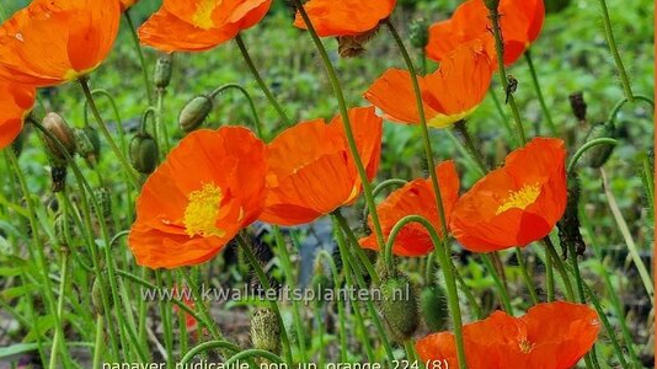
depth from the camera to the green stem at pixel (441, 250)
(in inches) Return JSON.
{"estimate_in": 24.0}
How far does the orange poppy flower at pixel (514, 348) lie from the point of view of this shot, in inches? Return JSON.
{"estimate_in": 25.0}
